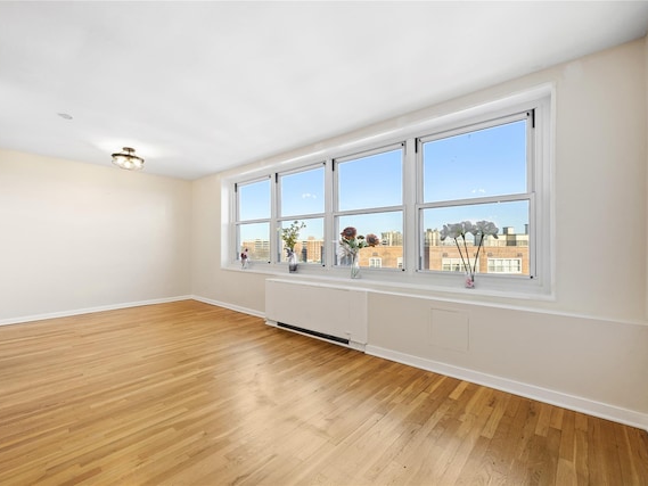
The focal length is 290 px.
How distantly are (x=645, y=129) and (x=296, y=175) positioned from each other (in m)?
3.90

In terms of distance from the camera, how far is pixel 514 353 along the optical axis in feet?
8.37

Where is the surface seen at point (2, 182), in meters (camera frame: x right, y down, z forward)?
(-4.96, -0.93, 4.30)

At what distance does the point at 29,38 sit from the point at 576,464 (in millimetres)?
4477

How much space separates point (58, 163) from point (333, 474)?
6.21m

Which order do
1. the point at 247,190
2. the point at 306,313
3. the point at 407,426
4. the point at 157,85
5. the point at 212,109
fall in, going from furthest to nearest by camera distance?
the point at 247,190
the point at 306,313
the point at 212,109
the point at 157,85
the point at 407,426

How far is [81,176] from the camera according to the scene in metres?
5.06

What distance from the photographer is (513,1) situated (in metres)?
1.84

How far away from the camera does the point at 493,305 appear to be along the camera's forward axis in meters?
2.67

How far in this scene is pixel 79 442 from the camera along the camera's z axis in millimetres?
1779

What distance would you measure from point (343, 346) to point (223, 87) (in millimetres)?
3098

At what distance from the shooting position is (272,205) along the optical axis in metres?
5.21

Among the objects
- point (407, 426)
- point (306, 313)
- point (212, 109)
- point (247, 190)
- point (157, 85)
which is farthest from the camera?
point (247, 190)

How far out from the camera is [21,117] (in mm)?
3227

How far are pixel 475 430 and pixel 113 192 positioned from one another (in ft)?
21.4

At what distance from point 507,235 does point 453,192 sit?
68 centimetres

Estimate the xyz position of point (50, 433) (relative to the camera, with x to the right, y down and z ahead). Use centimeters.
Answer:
(-181, 126, 186)

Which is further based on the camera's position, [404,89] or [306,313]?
[306,313]

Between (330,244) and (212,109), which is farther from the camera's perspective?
(330,244)

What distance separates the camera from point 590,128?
92.2 inches

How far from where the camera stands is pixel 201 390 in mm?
2448

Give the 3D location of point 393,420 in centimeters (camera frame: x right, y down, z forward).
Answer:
(49, 126, 211)

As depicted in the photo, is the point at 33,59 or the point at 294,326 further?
the point at 294,326
